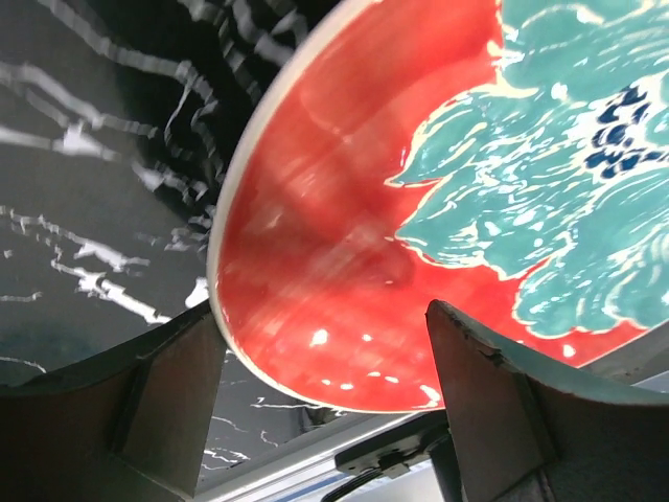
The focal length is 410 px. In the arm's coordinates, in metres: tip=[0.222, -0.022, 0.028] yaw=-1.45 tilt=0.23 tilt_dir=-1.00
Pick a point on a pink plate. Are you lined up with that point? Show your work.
Pink plate: at (429, 157)
Spot straight below the gripper: (329, 302)
Offset right in the picture ≈ 0.032 m
Offset up in the picture ≈ 0.054 m
Picture right, in the arm's axes = (cos(yaw), sin(yaw)) = (cos(-1.45), sin(-1.45)) = (0.121, -0.993)
Picture up, in the arm's axes = (-sin(yaw), cos(yaw)) = (0.993, 0.121)
Move = offset right × picture right + offset up × picture up = 0.032 × (0.121, -0.993) + 0.054 × (0.993, 0.121) = (0.057, -0.025) m
Target = tip + move = (0.222, -0.022) + (0.057, -0.025) = (0.279, -0.047) m
Length of the move = √(0.057² + (-0.025)²) = 0.062 m
Lined up (within 0.02 m)? 0.062 ≥ 0.02, so no
